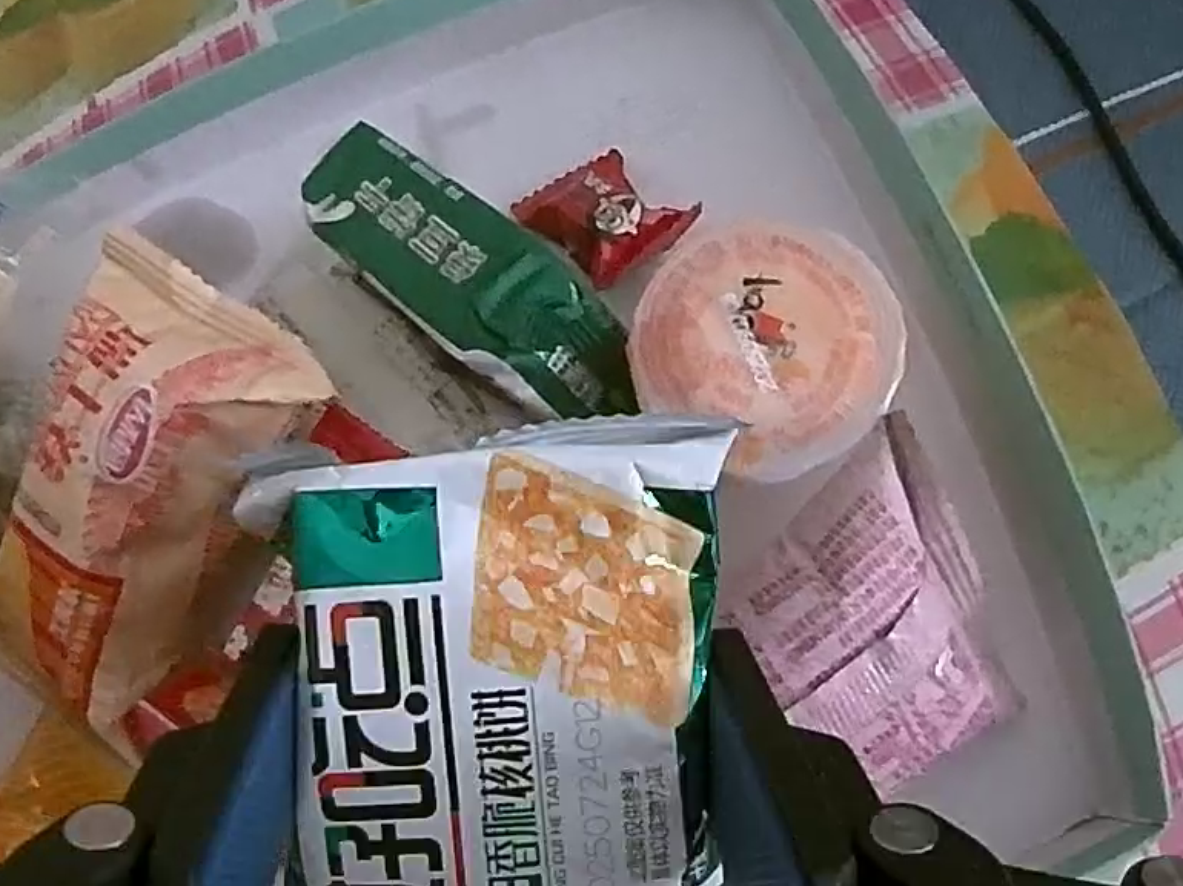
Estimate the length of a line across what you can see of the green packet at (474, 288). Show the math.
Physical span ~ 2.6 cm
Endpoints: (434, 342), (521, 226)
Span in pixels = sqrt((521 - 434)**2 + (342 - 226)**2) = 145 px
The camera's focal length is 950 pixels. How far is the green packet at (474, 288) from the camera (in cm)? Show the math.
Distance = focal length * physical span / span in pixels = 950 * 2.6 / 145 = 17.0 cm
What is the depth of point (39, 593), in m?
0.17
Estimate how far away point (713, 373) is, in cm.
15.9
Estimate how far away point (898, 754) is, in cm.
13.5
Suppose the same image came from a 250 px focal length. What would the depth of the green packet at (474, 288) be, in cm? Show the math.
Distance = focal length * physical span / span in pixels = 250 * 2.6 / 145 = 4.5 cm
